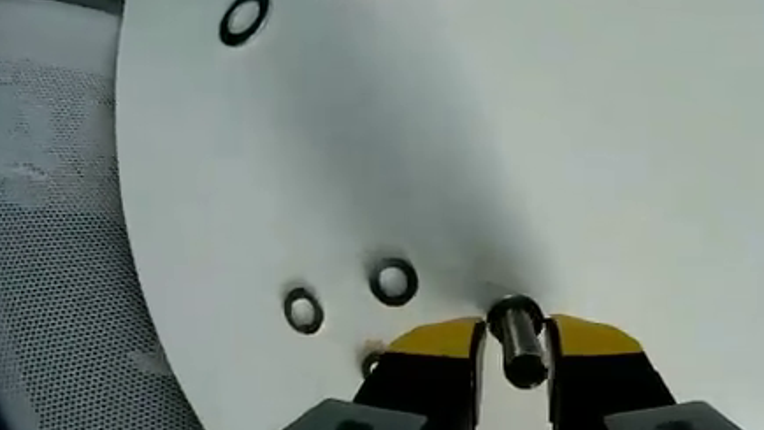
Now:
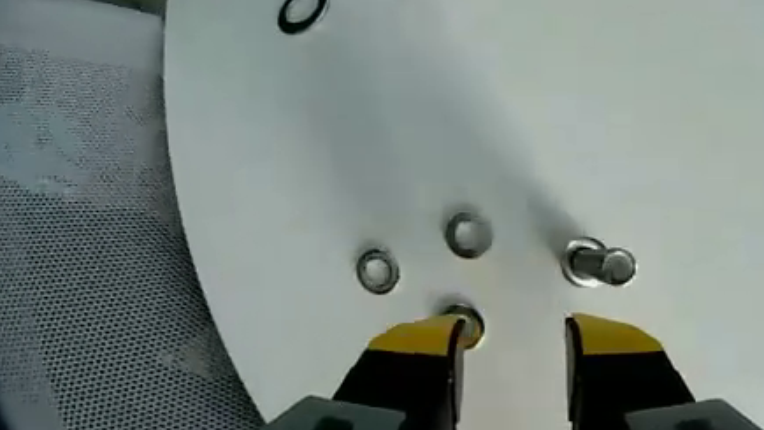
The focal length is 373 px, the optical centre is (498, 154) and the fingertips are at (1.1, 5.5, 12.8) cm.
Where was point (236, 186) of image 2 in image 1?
[176, 207]
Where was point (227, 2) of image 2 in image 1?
[178, 5]
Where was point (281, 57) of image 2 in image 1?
[222, 69]
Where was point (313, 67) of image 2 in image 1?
[252, 82]
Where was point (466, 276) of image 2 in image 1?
[390, 320]
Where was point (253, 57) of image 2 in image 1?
[197, 67]
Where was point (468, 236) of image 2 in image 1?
[392, 283]
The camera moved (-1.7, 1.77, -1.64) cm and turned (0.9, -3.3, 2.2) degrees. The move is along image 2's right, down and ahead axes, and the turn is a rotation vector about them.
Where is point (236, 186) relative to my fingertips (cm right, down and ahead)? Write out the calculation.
Match in image 1: (176, 207)
Lens distortion: too large to triangulate
Estimated depth ≈ 15.7 cm
Right of the camera ≈ -13.6 cm
Down from the camera ≈ 1.7 cm
From the fingertips = (right, down, depth) - fingertips = (-13.6, 1.7, 15.7) - (1.1, 5.5, 12.8) = (-14.7, -3.8, 2.9) cm
If I closed now, would that point be between the fingertips? no
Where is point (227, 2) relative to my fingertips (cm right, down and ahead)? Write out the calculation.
Match in image 1: (178, 5)
Lens distortion: too large to triangulate
Estimated depth ≈ 19.2 cm
Right of the camera ≈ -18.9 cm
Down from the camera ≈ -10.6 cm
From the fingertips = (right, down, depth) - fingertips = (-18.9, -10.6, 19.2) - (1.1, 5.5, 12.8) = (-20.0, -16.1, 6.4) cm
If I closed now, would that point be between the fingertips? no
